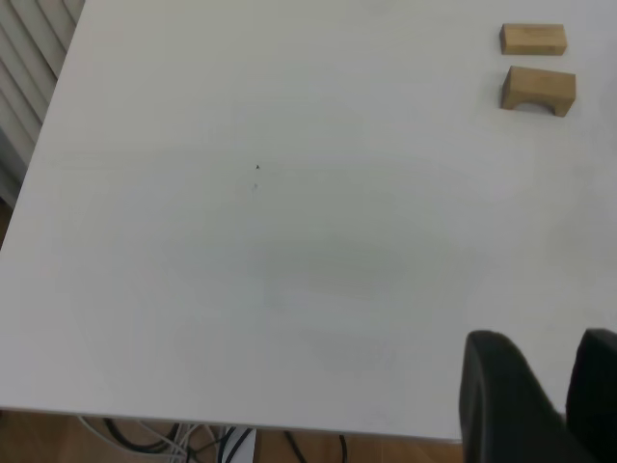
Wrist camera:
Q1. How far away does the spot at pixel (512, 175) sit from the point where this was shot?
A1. about 547 millimetres

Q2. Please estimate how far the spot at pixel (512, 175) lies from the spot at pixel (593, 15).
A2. about 226 millimetres

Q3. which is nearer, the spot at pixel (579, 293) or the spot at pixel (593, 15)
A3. the spot at pixel (579, 293)

